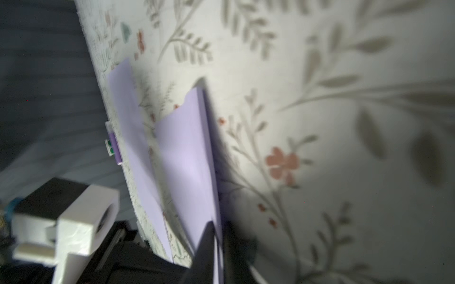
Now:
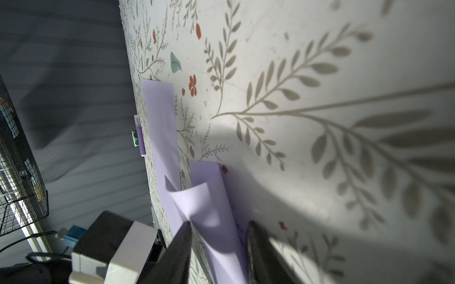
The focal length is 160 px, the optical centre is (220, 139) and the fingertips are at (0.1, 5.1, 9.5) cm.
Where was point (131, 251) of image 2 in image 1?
[85, 208]
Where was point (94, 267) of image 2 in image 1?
[42, 230]
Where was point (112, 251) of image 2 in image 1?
[62, 209]
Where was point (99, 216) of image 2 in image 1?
[47, 182]
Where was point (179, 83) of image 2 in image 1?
[132, 49]
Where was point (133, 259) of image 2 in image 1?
[87, 214]
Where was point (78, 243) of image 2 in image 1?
[19, 204]
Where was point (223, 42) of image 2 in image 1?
out of view
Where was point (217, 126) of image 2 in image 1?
[163, 66]
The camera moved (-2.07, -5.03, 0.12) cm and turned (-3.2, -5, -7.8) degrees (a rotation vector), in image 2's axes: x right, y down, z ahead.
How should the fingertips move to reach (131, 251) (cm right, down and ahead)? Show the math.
In image 1: (85, 208)
Lens distortion: small
With the camera's turn undone = (85, 208) rotated by (3.2, 5, 7.8) degrees = (103, 177)
Parallax in y = 177 - 251 = -74 px
Pixels from centre = 177 - 139 = 38 px
Depth = (focal length * move down - pixels from centre * move ahead) / parallax = (160 * (-5.03) - 38 * 0.12) / (-74) = (-804.8 - 4.56) / (-74) = -809.36 / (-74) = 10.9 cm
Right of the camera ~ -6.1 cm
Down from the camera ~ 7.2 cm
From the fingertips = (right, down, depth) - fingertips = (-6.1, 7.2, 10.9) - (0.1, 5.1, 9.5) = (-6.2, 2.1, 1.4) cm
Between the fingers? no
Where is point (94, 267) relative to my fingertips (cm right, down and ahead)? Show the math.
In image 1: (42, 230)
Lens distortion: small
With the camera's turn undone = (42, 230) rotated by (3.2, 5, 7.8) degrees = (66, 190)
Parallax in y = 190 - 267 = -77 px
Pixels from centre = 190 - 139 = 51 px
Depth = (focal length * move down - pixels from centre * move ahead) / parallax = (160 * (-5.03) - 51 * 0.12) / (-77) = (-804.8 - 6.12) / (-77) = -810.92 / (-77) = 10.5 cm
Right of the camera ~ -8.3 cm
Down from the camera ~ 7.9 cm
From the fingertips = (right, down, depth) - fingertips = (-8.3, 7.9, 10.5) - (0.1, 5.1, 9.5) = (-8.4, 2.8, 1.0) cm
Between the fingers? no
